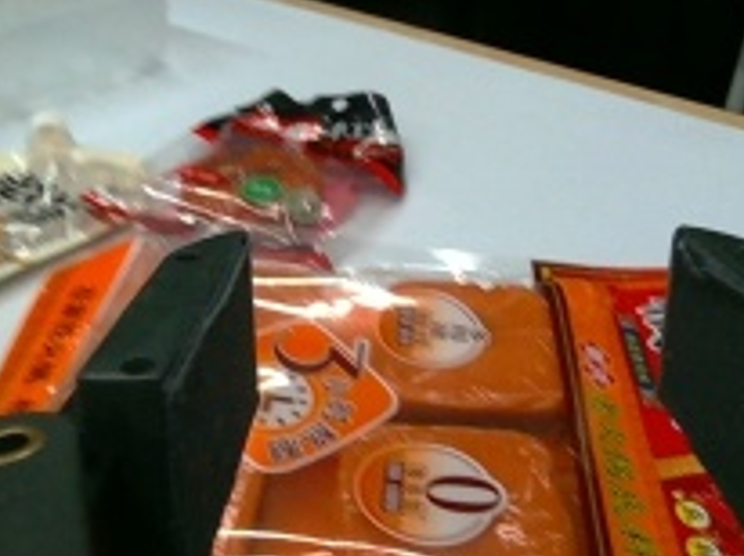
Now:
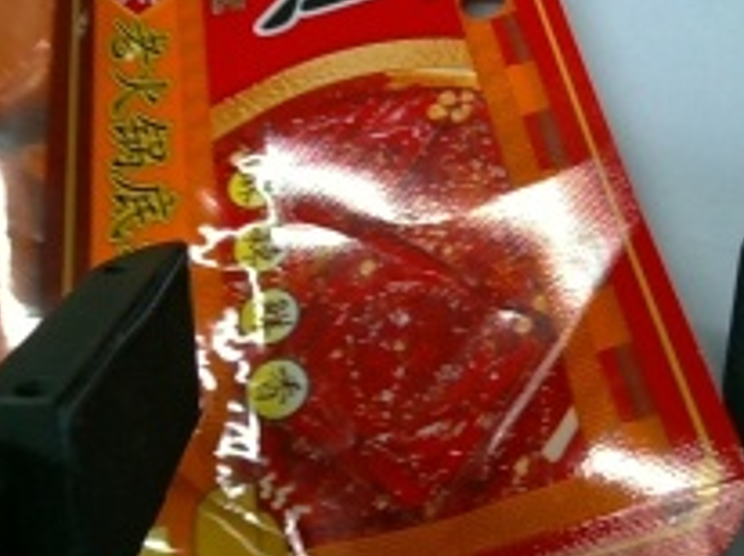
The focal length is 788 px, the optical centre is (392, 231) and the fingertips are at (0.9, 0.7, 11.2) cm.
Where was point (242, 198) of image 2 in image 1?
[686, 519]
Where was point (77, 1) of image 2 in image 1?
[572, 370]
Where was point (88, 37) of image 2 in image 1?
[580, 393]
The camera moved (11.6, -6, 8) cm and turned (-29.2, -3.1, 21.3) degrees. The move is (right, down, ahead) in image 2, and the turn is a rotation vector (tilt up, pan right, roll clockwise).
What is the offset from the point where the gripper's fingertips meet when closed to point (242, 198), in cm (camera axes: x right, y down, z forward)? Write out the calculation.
Same point in image 1: (686, 519)
Lens distortion: small
Corrected for the turn = (686, 519) rotated by (29.2, 3.1, -21.3) degrees = (741, -20)
Parallax in x = 741 − 242 = 499 px
Pixels from centre = 741 − 392 = 349 px
Depth = (focal length × move right − pixels from centre × move ahead) / parallax = (788 × 11.6 − 349 × 8) / 499 = (9140.8 − 2792) / 499 = 6348.8 / 499 = 12.7 cm
Right of the camera = (x − centre x) × depth / focal length = (242 − 392) × 12.7 / 788 = -2.4 cm
Down from the camera = (y − centre y) × depth / focal length = (198 − 231) × 12.7 / 788 = -0.5 cm
Offset = (right, down, depth) − fingertips = (-2.4, -0.5, 12.7) − (0.9, 0.7, 11.2) = (-3.3, -1.2, 1.5) cm
Between the fingers? no
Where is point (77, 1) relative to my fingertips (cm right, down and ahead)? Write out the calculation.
Same point in image 1: (572, 370)
Lens distortion: small
Corrected for the turn = (572, 370) rotated by (29.2, 3.1, -21.3) degrees = (593, -128)
Parallax in x = 593 − 77 = 516 px
Pixels from centre = 593 − 392 = 201 px
Depth = (focal length × move right − pixels from centre × move ahead) / parallax = (788 × 11.6 − 201 × 8) / 516 = (9140.8 − 1608) / 516 = 7532.8 / 516 = 14.6 cm
Right of the camera = (x − centre x) × depth / focal length = (77 − 392) × 14.6 / 788 = -5.8 cm
Down from the camera = (y − centre y) × depth / focal length = (1 − 231) × 14.6 / 788 = -4.3 cm
Offset = (right, down, depth) − fingertips = (-5.8, -4.3, 14.6) − (0.9, 0.7, 11.2) = (-6.7, -5.0, 3.4) cm
Between the fingers? no
